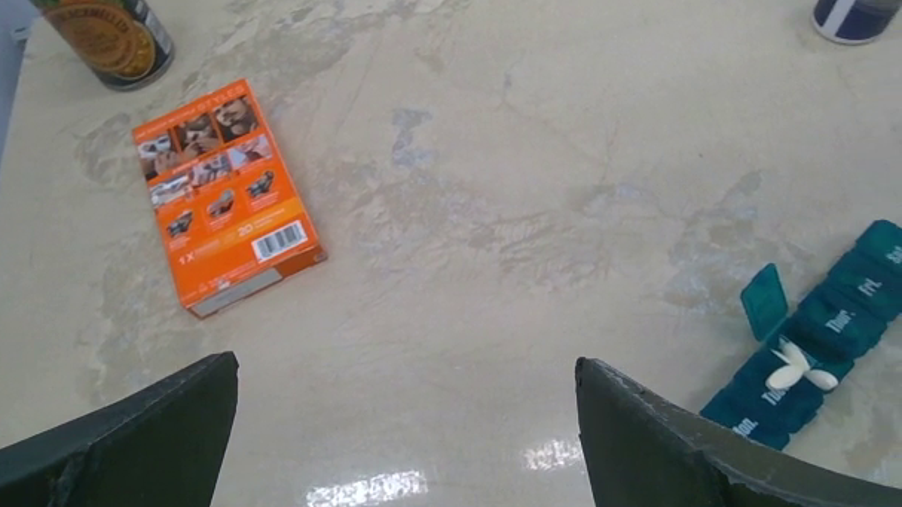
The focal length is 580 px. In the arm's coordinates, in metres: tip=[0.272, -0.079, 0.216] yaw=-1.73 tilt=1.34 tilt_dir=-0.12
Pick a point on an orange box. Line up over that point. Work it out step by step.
Orange box: pixel (237, 229)
Going straight down, the gripper lands at: (475, 484)
Error right in the picture ≈ -0.153 m
Error up in the picture ≈ 0.166 m
Picture right, in the arm's axes = (cos(yaw), sin(yaw)) = (cos(-1.73), sin(-1.73)) = (-0.159, -0.987)
Picture up, in the arm's axes = (-sin(yaw), cos(yaw)) = (0.987, -0.159)
Move = error right * picture right + error up * picture up = -0.153 * (-0.159, -0.987) + 0.166 * (0.987, -0.159) = (0.188, 0.125) m
Goal = tip + move = (0.272, -0.079) + (0.188, 0.125) = (0.460, 0.046) m
Length of the move = sqrt(0.188^2 + 0.125^2) = 0.226 m
Lined up to begin with (within 0.02 m)? 0.226 >= 0.02, so no
